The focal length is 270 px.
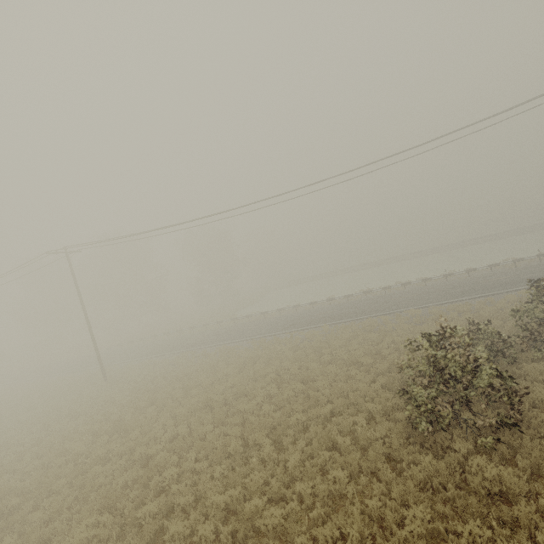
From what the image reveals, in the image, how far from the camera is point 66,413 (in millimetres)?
18656

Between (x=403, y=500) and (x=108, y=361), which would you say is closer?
(x=403, y=500)

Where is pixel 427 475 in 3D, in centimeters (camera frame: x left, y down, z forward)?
(-417, 547, 731)

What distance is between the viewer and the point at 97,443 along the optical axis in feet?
44.3

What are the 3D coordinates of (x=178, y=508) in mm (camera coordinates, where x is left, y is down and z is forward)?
(2839, 7221, 8297)

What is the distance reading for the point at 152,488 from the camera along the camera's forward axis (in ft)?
31.0

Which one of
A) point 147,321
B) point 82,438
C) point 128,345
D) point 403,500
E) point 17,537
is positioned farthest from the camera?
point 147,321

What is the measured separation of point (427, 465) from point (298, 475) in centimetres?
366

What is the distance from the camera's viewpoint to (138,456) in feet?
37.1

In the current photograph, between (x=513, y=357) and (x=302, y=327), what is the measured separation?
15.2 m

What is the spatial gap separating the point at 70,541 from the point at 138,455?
335 cm

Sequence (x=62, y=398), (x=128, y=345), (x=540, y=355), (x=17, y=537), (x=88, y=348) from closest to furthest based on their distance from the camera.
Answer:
(x=17, y=537), (x=540, y=355), (x=62, y=398), (x=128, y=345), (x=88, y=348)

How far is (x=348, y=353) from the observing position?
16.5 m

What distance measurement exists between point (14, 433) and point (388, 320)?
25422 millimetres

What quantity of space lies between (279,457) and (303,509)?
1.84 meters

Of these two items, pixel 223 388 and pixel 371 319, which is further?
pixel 371 319

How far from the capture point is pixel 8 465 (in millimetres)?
13070

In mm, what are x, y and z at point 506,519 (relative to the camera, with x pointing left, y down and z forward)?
(-5159, 5459, 5992)

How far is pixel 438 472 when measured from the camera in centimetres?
721

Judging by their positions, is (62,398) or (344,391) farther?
(62,398)
